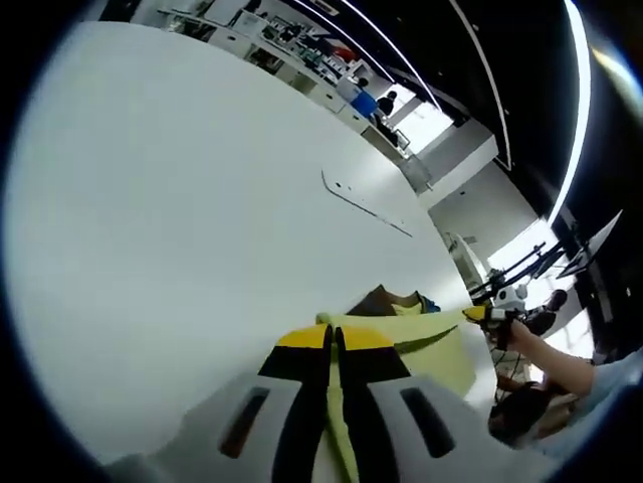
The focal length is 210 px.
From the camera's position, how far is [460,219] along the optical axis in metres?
4.41

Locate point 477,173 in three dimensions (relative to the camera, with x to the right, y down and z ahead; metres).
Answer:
(3.662, -1.560, 4.239)

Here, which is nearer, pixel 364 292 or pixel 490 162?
pixel 364 292

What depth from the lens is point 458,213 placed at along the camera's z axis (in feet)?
14.64

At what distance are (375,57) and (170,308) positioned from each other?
24.557 ft

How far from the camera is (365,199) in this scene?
15.65 inches

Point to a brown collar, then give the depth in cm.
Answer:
[377,300], 22.1 cm

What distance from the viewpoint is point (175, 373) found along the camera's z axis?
69 millimetres

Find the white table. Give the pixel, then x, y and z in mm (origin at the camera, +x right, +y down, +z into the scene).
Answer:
(181, 201), at (-115, -26, 131)

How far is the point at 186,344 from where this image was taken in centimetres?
8.5

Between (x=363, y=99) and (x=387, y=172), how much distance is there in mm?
1918

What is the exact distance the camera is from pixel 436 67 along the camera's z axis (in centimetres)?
302.8

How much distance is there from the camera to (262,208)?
0.19m

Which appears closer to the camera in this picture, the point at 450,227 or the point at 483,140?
the point at 483,140

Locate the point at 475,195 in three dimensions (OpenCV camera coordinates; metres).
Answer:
(3.486, -0.970, 4.218)

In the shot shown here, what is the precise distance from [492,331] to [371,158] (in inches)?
25.46

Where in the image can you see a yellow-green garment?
[422,337]

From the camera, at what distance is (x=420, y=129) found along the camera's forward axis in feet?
16.37

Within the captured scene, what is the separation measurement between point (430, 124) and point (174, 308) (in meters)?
6.34

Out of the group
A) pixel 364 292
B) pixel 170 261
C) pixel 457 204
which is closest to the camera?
pixel 170 261

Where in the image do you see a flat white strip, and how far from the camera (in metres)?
(367, 201), 0.399 metres
